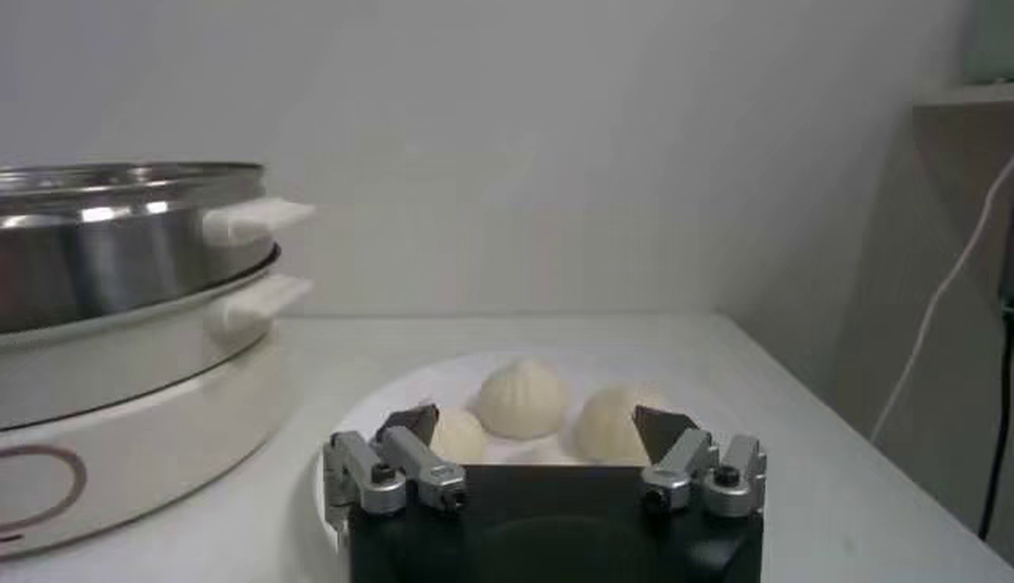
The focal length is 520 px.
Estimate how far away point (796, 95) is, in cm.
62.7
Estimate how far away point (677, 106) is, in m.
0.629
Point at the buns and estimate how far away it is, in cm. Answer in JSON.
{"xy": [522, 396], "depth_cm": 42.6}
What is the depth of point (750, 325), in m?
0.728
